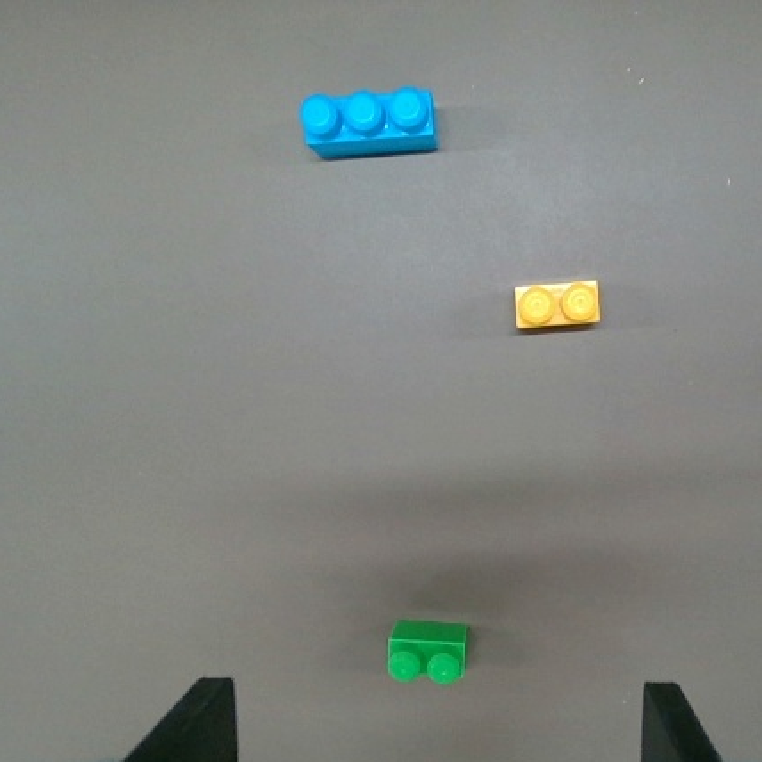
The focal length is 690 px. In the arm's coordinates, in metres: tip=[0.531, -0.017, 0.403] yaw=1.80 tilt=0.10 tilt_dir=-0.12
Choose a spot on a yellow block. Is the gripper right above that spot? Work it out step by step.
Yellow block: at (570, 303)
Going straight down, the gripper lands at: (491, 418)
Gap right in the picture ≈ 0.062 m
Gap up in the picture ≈ 0.091 m
Picture right, in the arm's axes = (cos(yaw), sin(yaw)) = (cos(1.80), sin(1.80)) = (-0.227, 0.974)
Picture up, in the arm's axes = (-sin(yaw), cos(yaw)) = (-0.974, -0.227)
Move = gap right * picture right + gap up * picture up = 0.062 * (-0.227, 0.974) + 0.091 * (-0.974, -0.227) = (-0.103, 0.040) m
New position = tip + move = (0.531, -0.017) + (-0.103, 0.040) = (0.428, 0.023) m
Length of the move = sqrt((-0.103)^2 + 0.040^2) = 0.110 m
Lined up (within 0.02 m)? 0.110 >= 0.02, so no
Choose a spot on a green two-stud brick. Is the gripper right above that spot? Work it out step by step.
Green two-stud brick: at (428, 648)
Going straight down, the gripper lands at: (491, 418)
Gap right in the picture ≈ -0.055 m
Gap up in the picture ≈ -0.186 m
Picture right, in the arm's axes = (cos(yaw), sin(yaw)) = (cos(1.80), sin(1.80)) = (-0.227, 0.974)
Picture up, in the arm's axes = (-sin(yaw), cos(yaw)) = (-0.974, -0.227)
Move = gap right * picture right + gap up * picture up = -0.055 * (-0.227, 0.974) + (-0.186) * (-0.974, -0.227) = (0.194, -0.011) m
New position = tip + move = (0.531, -0.017) + (0.194, -0.011) = (0.725, -0.028) m
Length of the move = sqrt(0.194^2 + (-0.011)^2) = 0.194 m
Lined up (within 0.02 m)? 0.194 >= 0.02, so no
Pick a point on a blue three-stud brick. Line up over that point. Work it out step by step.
Blue three-stud brick: at (364, 123)
Going straight down, the gripper lands at: (491, 418)
Gap right in the picture ≈ -0.085 m
Gap up in the picture ≈ 0.221 m
Picture right, in the arm's axes = (cos(yaw), sin(yaw)) = (cos(1.80), sin(1.80)) = (-0.227, 0.974)
Picture up, in the arm's axes = (-sin(yaw), cos(yaw)) = (-0.974, -0.227)
Move = gap right * picture right + gap up * picture up = -0.085 * (-0.227, 0.974) + 0.221 * (-0.974, -0.227) = (-0.196, -0.133) m
New position = tip + move = (0.531, -0.017) + (-0.196, -0.133) = (0.335, -0.150) m
Length of the move = sqrt((-0.196)^2 + (-0.133)^2) = 0.237 m
Already lined up (within 0.02 m)? 0.237 >= 0.02, so no
